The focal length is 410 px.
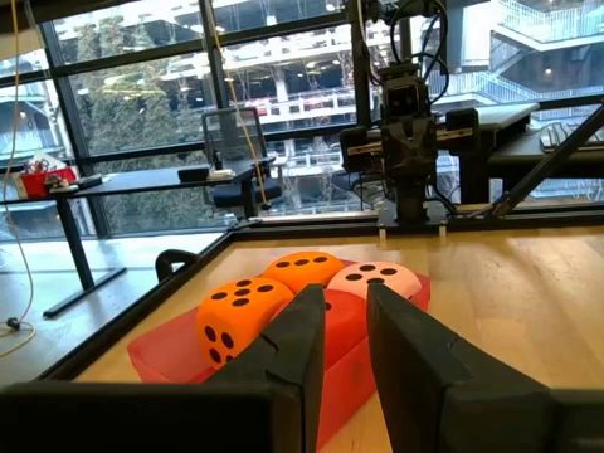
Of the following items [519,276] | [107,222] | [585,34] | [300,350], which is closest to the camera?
[300,350]

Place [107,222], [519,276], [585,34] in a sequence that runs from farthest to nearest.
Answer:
[107,222], [585,34], [519,276]

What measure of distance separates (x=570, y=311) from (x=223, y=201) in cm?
259.2

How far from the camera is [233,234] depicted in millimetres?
920

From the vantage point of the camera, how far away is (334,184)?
3262 mm

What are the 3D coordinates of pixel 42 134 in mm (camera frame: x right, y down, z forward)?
(-2381, -847, 3710)

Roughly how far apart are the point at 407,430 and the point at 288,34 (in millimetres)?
3287

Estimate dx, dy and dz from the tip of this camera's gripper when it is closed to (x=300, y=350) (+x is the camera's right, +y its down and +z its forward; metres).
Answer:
(-0.011, 0.001, -0.040)

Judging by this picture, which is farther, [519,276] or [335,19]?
[335,19]

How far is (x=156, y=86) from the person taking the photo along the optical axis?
3.366 m

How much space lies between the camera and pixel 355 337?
340mm

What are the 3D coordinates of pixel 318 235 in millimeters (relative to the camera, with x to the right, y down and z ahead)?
(35, 20, 859)

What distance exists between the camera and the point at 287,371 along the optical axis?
0.061m

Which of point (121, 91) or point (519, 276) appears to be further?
point (121, 91)

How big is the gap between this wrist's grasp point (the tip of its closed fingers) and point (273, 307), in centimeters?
26.6

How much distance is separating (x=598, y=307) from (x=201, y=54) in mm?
3300

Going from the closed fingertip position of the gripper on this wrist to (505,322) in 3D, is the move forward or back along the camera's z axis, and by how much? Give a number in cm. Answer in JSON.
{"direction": "forward", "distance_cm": 35.6}

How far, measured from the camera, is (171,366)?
388 millimetres

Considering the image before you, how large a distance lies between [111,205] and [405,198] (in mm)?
3470

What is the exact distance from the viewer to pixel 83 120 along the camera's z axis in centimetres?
360.2

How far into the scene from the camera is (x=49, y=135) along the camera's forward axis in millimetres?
3693

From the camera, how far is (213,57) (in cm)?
315.5

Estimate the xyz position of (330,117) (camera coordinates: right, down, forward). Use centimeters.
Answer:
(21.6, -83.3, 312.5)

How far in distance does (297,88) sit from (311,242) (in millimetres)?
2534

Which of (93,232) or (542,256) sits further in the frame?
(93,232)

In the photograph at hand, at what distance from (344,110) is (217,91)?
1.018 m

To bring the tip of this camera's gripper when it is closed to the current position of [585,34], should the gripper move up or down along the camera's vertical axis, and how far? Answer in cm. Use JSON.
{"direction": "up", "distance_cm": 126.9}
